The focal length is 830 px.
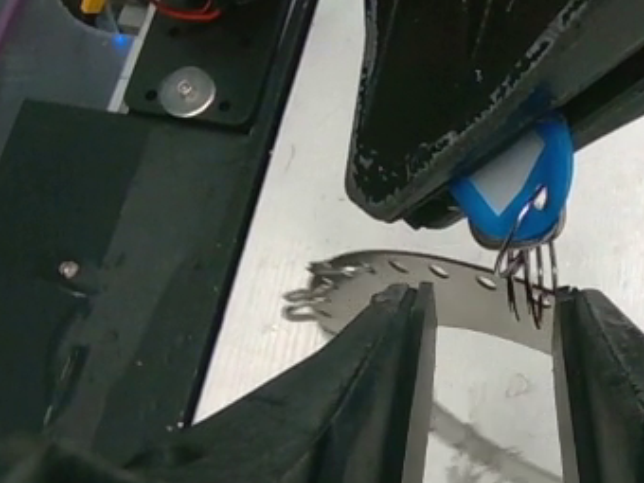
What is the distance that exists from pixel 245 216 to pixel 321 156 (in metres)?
0.050

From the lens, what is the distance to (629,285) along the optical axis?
0.387 m

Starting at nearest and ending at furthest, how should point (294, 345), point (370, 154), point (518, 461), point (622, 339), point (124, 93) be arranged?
point (622, 339)
point (370, 154)
point (518, 461)
point (294, 345)
point (124, 93)

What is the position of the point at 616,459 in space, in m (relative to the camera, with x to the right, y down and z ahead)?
(0.029, 0.022, 0.078)

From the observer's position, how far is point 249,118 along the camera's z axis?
1.466 ft

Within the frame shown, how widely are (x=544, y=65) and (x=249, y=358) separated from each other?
0.327 m

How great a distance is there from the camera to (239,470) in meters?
0.071

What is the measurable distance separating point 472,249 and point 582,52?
31.5 centimetres

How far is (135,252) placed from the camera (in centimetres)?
43.8

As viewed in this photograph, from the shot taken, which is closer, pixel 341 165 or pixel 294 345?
pixel 294 345

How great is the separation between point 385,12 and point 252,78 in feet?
1.097

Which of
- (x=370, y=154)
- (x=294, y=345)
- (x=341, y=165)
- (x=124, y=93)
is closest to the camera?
(x=370, y=154)

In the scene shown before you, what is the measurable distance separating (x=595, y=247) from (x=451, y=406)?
10.6cm

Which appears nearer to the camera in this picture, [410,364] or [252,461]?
[252,461]

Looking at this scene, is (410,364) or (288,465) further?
(410,364)

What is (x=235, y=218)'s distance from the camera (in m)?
0.435

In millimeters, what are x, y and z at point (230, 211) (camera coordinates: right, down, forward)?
(-44, -16, 437)

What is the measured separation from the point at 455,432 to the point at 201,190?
17.8 centimetres

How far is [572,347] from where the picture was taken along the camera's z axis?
115mm

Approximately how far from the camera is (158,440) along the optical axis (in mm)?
405

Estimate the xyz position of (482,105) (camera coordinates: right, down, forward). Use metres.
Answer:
(0.022, -0.019, 0.112)

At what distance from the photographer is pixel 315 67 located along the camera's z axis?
460 mm

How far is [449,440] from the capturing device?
0.380m
